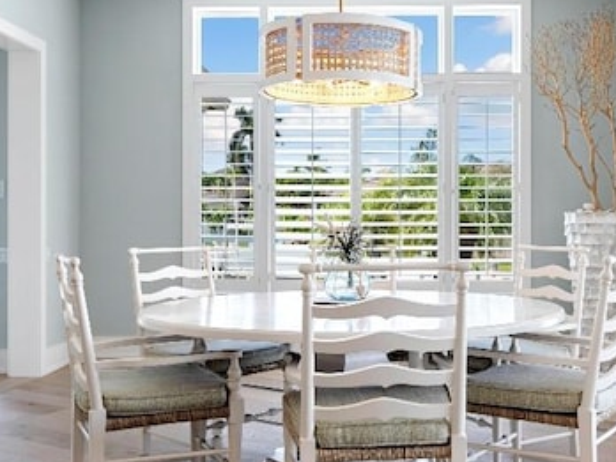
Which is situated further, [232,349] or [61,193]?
[61,193]

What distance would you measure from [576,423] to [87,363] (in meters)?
1.48

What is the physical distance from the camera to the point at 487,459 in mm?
3241

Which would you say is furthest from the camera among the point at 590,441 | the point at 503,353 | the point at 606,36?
the point at 606,36

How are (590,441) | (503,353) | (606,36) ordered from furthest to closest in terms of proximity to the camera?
(606,36), (503,353), (590,441)

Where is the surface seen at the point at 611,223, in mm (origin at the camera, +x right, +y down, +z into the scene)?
(1880, -44, 4844)

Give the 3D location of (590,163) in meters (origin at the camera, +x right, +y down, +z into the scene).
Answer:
(1.98, -0.47, 5.50)

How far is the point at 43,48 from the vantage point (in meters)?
5.21

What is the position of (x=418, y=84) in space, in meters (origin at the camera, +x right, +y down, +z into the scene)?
(0.44, -0.58, 3.12)

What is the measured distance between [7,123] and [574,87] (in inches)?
150

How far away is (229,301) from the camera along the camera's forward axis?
122 inches

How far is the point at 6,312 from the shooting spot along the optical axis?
17.7 ft

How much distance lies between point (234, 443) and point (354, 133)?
346cm

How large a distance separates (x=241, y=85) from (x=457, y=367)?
4.08 m

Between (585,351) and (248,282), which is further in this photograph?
(248,282)

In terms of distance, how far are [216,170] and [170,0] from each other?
127 cm

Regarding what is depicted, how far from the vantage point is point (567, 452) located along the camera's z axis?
3331 millimetres

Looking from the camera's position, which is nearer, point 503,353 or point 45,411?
point 503,353

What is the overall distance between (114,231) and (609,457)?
3890mm

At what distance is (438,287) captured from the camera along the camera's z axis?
5554mm

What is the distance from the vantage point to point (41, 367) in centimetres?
511

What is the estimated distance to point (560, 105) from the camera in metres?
5.33

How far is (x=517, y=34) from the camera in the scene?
5693 millimetres
